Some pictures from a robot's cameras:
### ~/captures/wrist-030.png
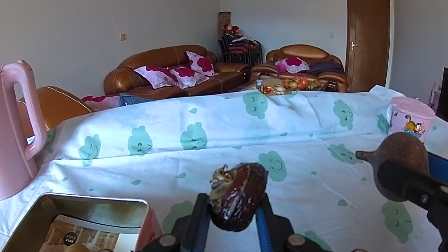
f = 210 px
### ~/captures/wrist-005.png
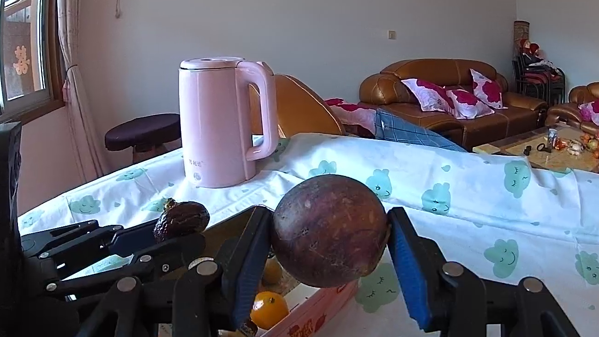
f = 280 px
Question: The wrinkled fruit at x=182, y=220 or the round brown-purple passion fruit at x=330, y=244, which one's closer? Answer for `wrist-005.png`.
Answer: Should be the round brown-purple passion fruit.

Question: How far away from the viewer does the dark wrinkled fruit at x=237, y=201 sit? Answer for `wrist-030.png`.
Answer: About 0.101 m.

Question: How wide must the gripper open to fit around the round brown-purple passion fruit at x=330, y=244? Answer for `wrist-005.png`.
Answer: I'd estimate 0.047 m.

